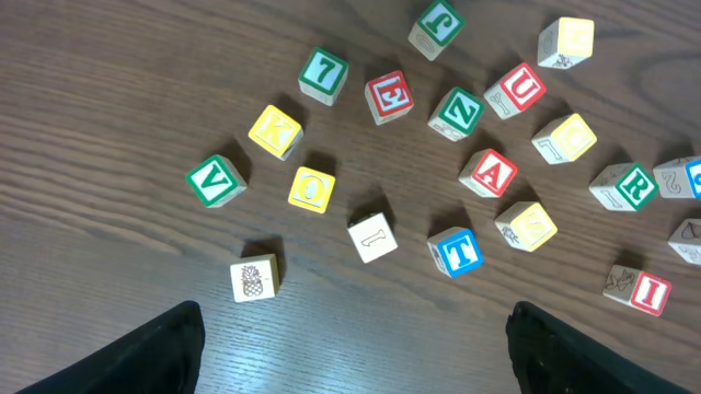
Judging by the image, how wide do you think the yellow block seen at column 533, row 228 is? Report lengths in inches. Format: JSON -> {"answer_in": 1.1}
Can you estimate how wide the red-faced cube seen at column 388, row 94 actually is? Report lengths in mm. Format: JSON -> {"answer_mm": 32}
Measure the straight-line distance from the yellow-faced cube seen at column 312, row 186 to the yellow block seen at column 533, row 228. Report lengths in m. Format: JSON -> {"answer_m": 0.180}
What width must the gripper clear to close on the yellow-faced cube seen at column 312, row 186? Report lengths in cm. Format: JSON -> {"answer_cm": 3.0}
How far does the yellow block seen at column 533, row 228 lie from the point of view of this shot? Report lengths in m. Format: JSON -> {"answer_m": 0.285}
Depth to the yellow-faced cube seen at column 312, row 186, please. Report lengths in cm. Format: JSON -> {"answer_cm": 27.3}
